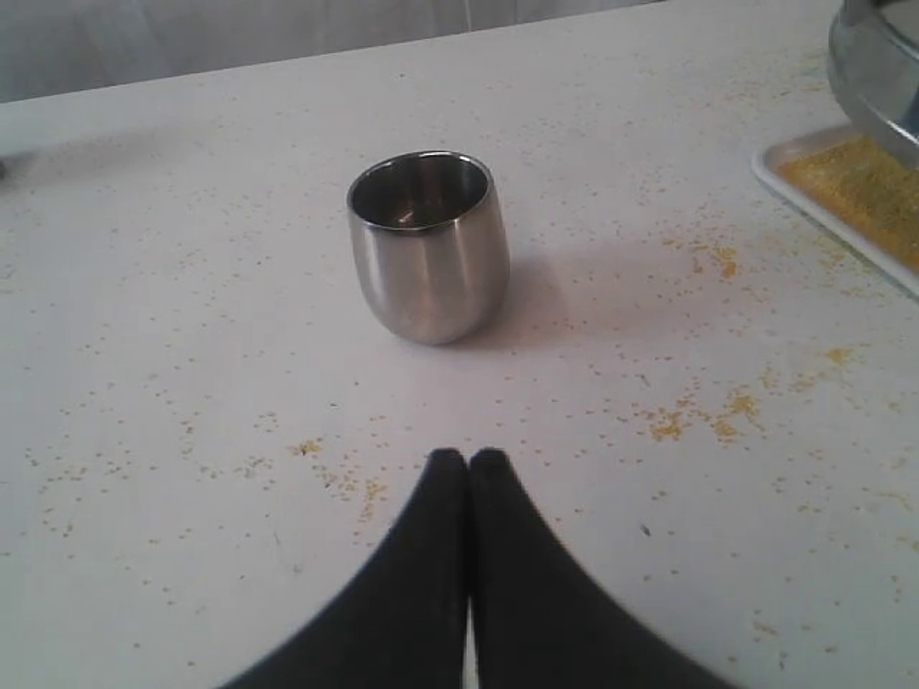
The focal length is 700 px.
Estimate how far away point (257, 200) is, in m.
0.48
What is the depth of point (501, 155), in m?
0.49
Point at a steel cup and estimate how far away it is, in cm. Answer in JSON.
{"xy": [428, 244], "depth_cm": 30.5}
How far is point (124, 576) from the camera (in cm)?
27.8
